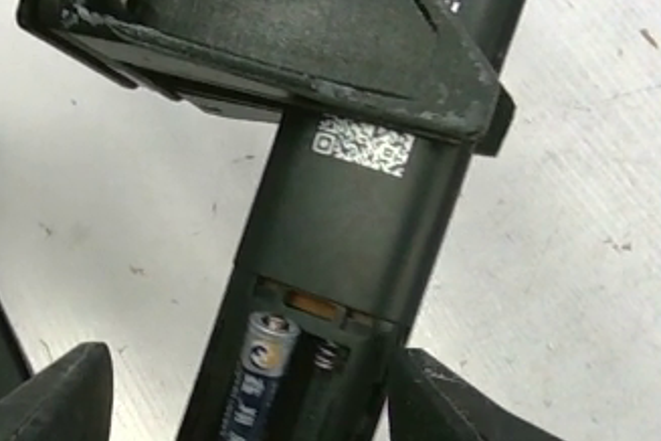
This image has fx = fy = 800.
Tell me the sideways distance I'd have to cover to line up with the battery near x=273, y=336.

5 millimeters right

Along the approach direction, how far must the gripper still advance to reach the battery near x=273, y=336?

approximately 9 millimeters

